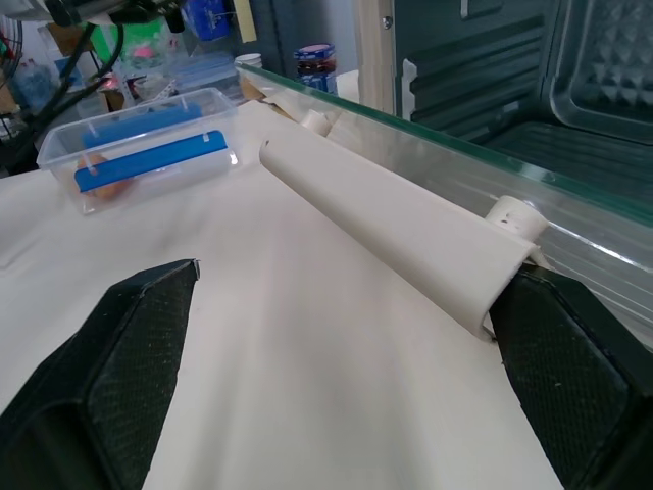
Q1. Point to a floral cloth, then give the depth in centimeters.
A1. not found

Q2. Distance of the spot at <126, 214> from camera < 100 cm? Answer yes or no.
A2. yes

